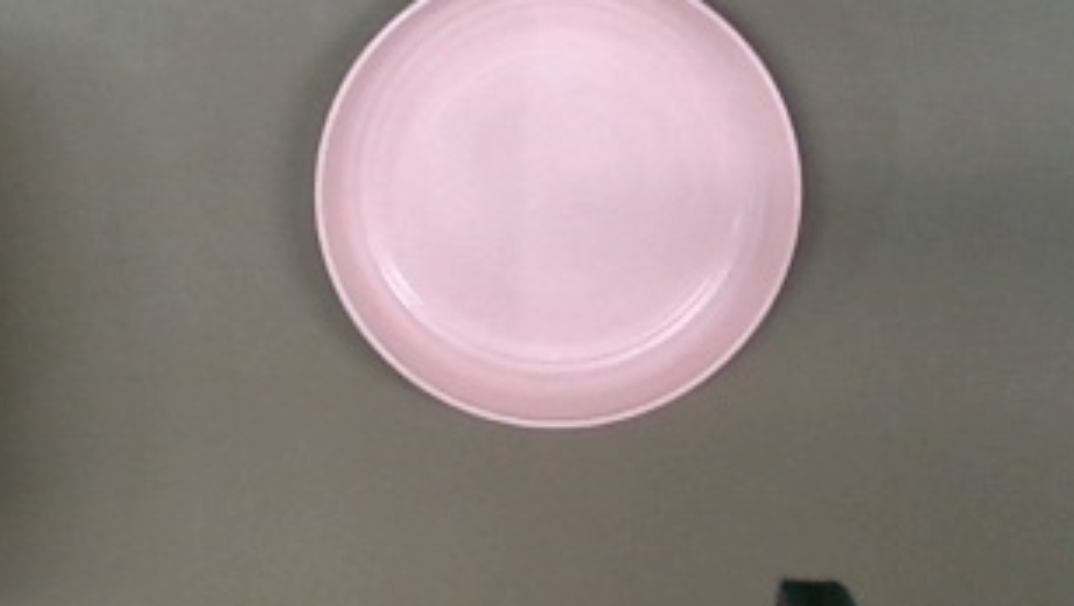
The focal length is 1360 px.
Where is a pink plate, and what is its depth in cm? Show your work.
Location: (561, 187)
Opposite edges: (316, 194), (802, 194)
Span in pixels = 802 − 316 = 486 px
True span ≈ 20.2 cm
Depth = focal length × true span / span in pixels = 1360 × 20.2 / 486 = 56.5 cm
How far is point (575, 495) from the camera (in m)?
0.608
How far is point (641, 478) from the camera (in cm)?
60.5
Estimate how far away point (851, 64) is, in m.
0.566
